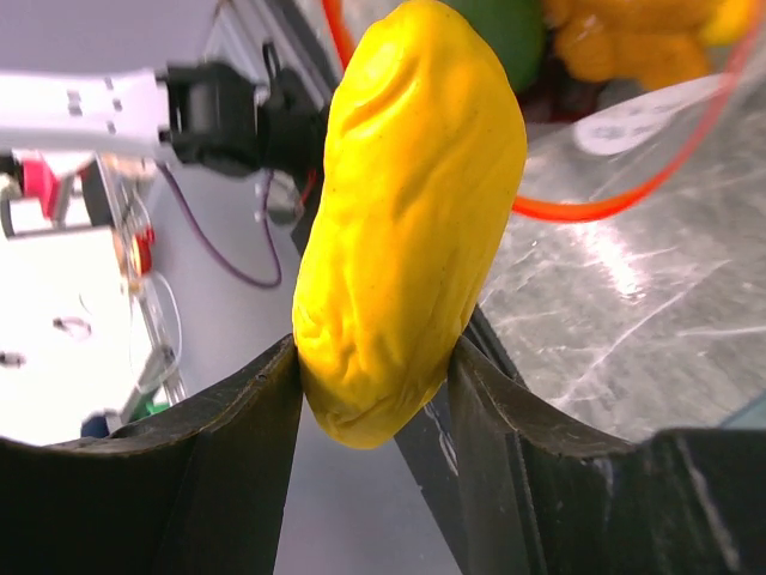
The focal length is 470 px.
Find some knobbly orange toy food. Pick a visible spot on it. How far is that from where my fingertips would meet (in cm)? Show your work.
Where the fingertips would meet: at (375, 343), depth ~ 14.9 cm
Knobbly orange toy food: at (426, 144), depth ~ 9.0 cm
Forward = object depth - fingertip depth = 9.0 - 14.9 = -5.9 cm
Right of the fingertips ~ 1.2 cm
Down from the fingertips ~ -4.5 cm
Total distance = sqrt(forward**2 + right**2 + down**2) = sqrt((-5.9)**2 + 1.2**2 + (-4.5)**2) = 7.5 cm
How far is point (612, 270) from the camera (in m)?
0.295
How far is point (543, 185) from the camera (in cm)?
32.5
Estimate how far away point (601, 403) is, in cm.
30.2
